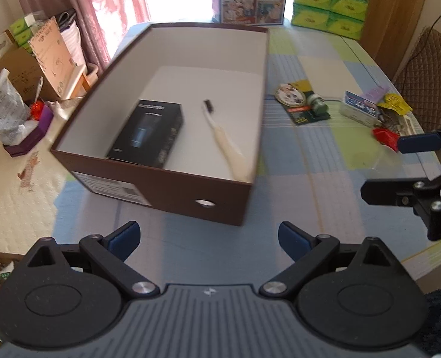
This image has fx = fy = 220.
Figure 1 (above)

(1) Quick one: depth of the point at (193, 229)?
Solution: 29.2 centimeters.
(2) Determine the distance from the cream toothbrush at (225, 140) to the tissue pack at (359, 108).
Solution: 28.4 centimeters.
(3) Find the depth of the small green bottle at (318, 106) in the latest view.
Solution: 37.6 centimeters.
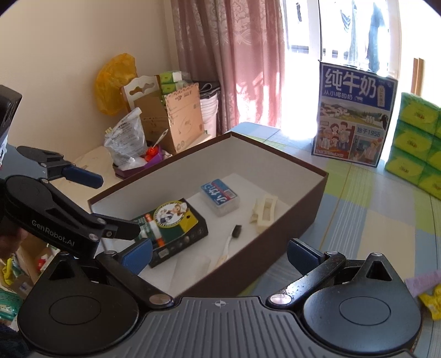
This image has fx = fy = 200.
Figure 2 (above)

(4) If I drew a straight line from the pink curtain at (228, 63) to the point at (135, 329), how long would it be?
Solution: 171.4 centimeters.
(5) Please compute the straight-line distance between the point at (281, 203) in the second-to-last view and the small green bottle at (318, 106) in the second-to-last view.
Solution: 20.7 centimeters.
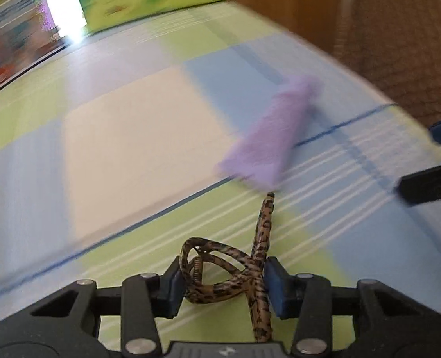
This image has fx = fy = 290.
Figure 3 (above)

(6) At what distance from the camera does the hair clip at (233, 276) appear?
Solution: 14.3 centimeters.
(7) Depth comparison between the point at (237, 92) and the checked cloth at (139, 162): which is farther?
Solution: The point at (237, 92).
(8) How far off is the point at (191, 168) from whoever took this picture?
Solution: 21.5 centimeters.
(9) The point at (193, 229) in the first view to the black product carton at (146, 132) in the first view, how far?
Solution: 15.6 centimeters.
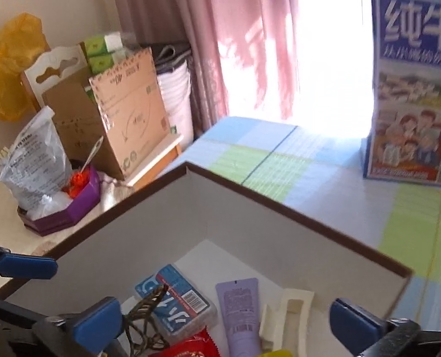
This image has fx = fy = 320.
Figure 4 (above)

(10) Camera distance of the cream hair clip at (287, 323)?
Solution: 27.2 centimeters.
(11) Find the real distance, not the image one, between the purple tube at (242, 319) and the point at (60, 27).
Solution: 183.3 centimeters.
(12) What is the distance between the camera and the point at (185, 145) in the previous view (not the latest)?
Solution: 23.0 centimeters.
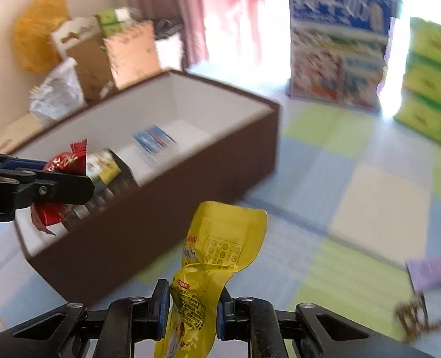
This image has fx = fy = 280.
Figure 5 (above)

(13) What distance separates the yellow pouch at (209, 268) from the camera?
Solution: 11.4 centimeters.
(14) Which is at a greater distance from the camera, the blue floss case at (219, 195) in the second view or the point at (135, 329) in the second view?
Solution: The blue floss case at (219, 195) in the second view.
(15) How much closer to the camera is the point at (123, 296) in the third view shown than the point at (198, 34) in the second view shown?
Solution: 134.6 centimeters.
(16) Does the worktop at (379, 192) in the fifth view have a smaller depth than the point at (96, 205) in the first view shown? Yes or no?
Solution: No.
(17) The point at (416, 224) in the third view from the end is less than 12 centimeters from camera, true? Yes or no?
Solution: No.
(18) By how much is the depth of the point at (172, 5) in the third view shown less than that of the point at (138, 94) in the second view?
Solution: 90.9 centimeters.
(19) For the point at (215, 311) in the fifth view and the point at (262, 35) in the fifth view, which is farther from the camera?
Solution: The point at (262, 35) in the fifth view.
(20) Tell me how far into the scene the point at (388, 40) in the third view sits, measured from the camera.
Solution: 57.1 centimeters.
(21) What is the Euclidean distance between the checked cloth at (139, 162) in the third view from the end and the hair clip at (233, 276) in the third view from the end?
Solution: 12.3 centimeters.
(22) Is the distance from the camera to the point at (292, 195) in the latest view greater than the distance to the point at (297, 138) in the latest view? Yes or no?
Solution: No.
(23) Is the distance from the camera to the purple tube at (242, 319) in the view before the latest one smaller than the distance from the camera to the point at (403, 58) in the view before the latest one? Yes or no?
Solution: Yes.
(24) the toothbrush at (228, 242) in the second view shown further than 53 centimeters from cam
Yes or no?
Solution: No.
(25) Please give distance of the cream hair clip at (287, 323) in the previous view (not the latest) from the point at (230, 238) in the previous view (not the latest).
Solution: 11.8 centimeters.
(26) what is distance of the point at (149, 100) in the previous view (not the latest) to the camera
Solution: 130.2 centimeters.
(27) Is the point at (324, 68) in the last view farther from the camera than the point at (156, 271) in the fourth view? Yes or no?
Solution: Yes.
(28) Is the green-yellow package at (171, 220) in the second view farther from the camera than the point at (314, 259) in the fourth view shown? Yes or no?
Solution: Yes.
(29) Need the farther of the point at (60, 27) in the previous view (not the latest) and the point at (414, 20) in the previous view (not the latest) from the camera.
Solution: The point at (60, 27) in the previous view (not the latest).
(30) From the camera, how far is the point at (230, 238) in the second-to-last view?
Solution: 35.7 centimeters.
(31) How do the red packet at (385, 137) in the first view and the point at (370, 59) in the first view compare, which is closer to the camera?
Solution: The red packet at (385, 137) in the first view.
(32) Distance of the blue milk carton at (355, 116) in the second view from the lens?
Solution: 43.9 centimeters.
